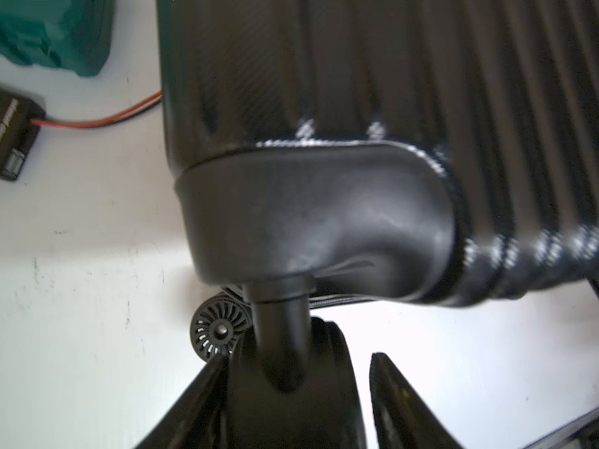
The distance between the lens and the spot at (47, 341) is 20 cm.
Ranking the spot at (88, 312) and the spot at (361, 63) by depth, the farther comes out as the spot at (88, 312).
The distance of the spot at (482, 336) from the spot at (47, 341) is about 46 cm.
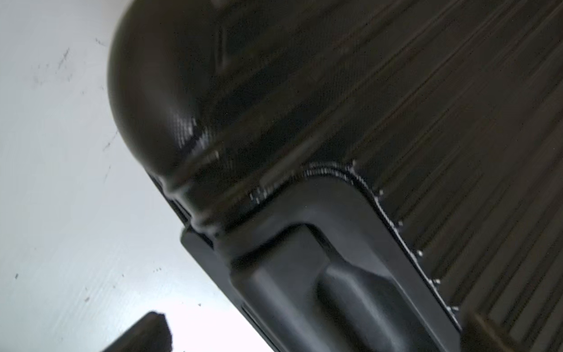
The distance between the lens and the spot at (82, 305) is 31 cm.
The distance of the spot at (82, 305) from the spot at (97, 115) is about 16 cm.
